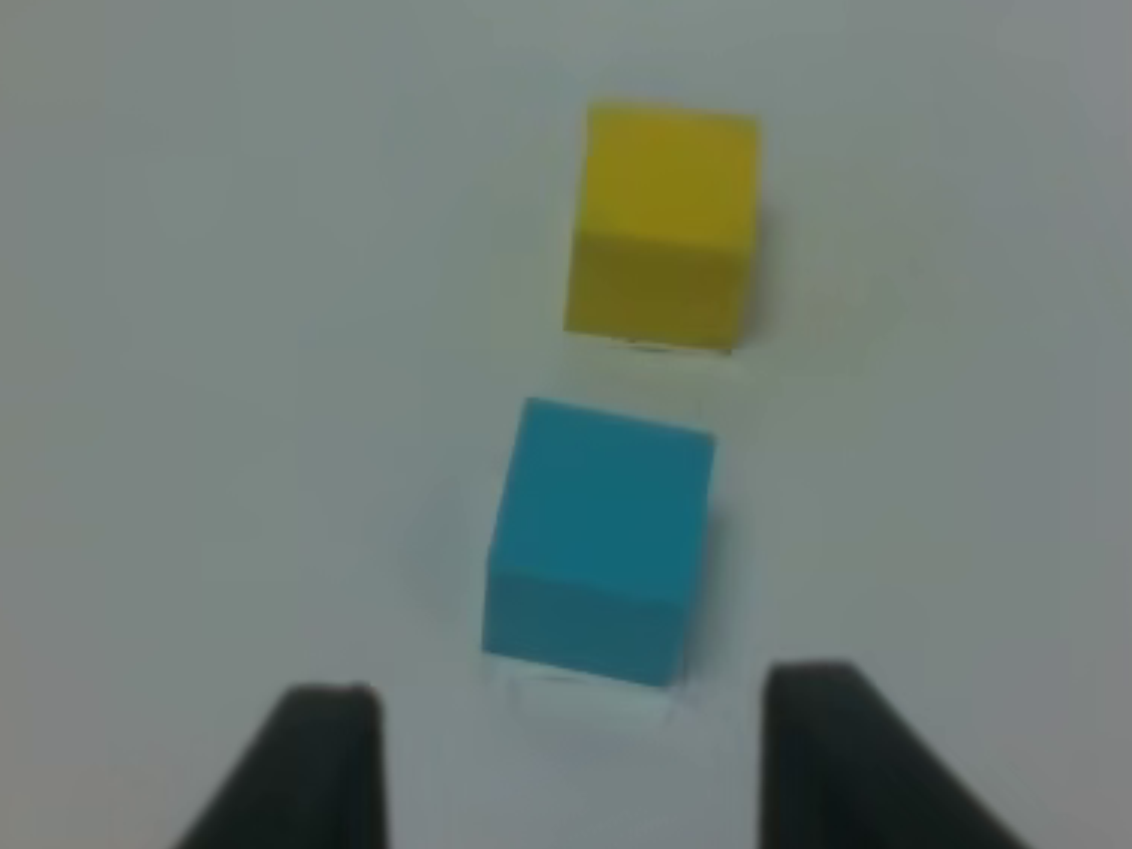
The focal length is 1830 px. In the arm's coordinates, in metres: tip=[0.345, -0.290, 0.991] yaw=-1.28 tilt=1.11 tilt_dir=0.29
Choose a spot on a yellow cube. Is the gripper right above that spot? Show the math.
Yellow cube: pixel (666, 224)
Going straight down, the gripper lands: below the image
Offset right in the image ≈ 0.046 m
Offset up in the image ≈ 0.226 m
Image right, in the arm's axes = (cos(yaw), sin(yaw)) = (cos(-1.28), sin(-1.28)) = (0.287, -0.958)
Image up, in the arm's axes = (-sin(yaw), cos(yaw)) = (0.958, 0.287)
Move = offset right × image right + offset up × image up = 0.046 × (0.287, -0.958) + 0.226 × (0.958, 0.287) = (0.230, 0.021) m
New position = tip + move = (0.345, -0.290) + (0.230, 0.021) = (0.575, -0.269) m
Length of the move = √(0.230² + 0.021²) = 0.231 m
Lined up (within 0.02 m)? 0.231 ≥ 0.02, so no
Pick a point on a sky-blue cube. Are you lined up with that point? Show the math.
Sky-blue cube: pixel (603, 537)
Going straight down, the gripper lands: below the image
Offset right in the image ≈ 0.027 m
Offset up in the image ≈ 0.147 m
Image right, in the arm's axes = (cos(yaw), sin(yaw)) = (cos(-1.28), sin(-1.28)) = (0.287, -0.958)
Image up, in the arm's axes = (-sin(yaw), cos(yaw)) = (0.958, 0.287)
Move = offset right × image right + offset up × image up = 0.027 × (0.287, -0.958) + 0.147 × (0.958, 0.287) = (0.149, 0.016) m
New position = tip + move = (0.345, -0.290) + (0.149, 0.016) = (0.494, -0.274) m
Length of the move = √(0.149² + 0.016²) = 0.150 m
Lined up (within 0.02 m)? 0.150 ≥ 0.02, so no
